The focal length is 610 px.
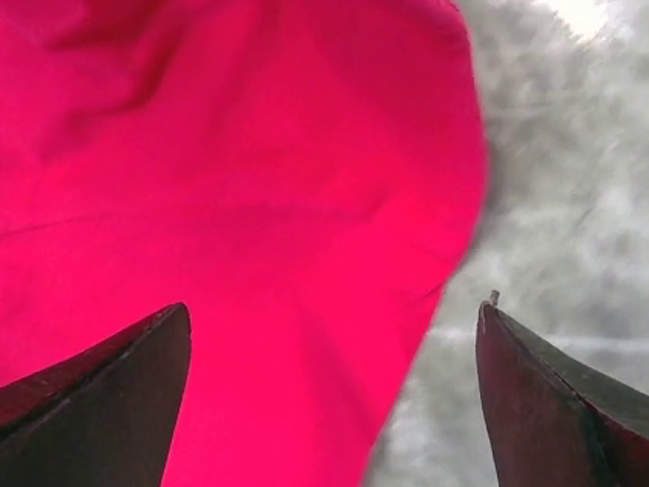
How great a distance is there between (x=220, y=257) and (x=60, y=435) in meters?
0.14

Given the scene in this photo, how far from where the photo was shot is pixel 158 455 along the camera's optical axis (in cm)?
12.8

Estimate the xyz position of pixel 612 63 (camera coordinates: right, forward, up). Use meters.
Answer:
(0.087, 0.178, 0.054)

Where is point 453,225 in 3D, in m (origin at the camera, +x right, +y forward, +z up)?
(0.042, 0.197, 0.006)

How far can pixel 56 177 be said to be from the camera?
0.785 ft

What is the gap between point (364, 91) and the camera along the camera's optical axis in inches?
7.72

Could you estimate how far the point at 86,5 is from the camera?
0.638ft

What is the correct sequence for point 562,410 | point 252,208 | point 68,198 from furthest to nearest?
point 68,198 → point 252,208 → point 562,410

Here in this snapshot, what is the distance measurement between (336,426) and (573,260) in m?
0.10

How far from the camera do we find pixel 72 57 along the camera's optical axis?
8.55 inches

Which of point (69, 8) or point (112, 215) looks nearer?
point (69, 8)

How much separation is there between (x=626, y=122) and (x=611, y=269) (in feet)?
0.15

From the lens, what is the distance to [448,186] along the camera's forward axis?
195 mm

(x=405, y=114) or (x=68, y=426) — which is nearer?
(x=68, y=426)

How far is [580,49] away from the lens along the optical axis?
18.1 centimetres

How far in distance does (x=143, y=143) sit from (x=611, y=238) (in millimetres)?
166

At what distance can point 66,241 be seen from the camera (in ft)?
0.80

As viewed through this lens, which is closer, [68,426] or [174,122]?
[68,426]

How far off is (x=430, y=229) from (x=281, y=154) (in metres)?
0.06

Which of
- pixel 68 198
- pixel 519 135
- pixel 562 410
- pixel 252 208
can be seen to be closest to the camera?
pixel 562 410

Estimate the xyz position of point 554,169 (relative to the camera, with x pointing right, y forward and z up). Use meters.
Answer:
(0.073, 0.188, 0.023)

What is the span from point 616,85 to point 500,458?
11.9 centimetres

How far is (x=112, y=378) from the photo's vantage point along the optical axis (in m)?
0.10
